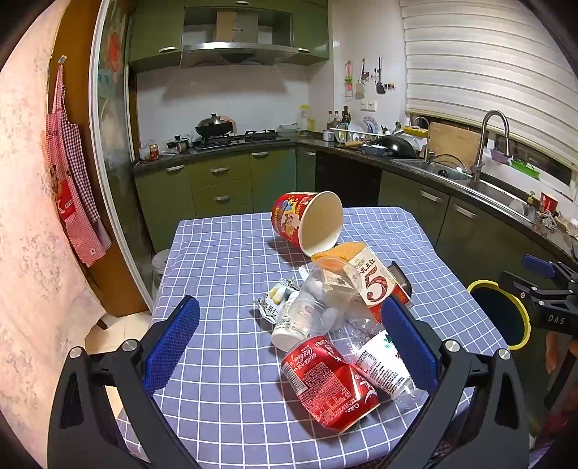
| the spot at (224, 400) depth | 8.2in. |
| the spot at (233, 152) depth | 59.7in. |
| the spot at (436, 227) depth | 32.7in. |
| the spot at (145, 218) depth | 55.2in. |
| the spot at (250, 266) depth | 17.4in. |
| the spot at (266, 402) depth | 8.3in. |
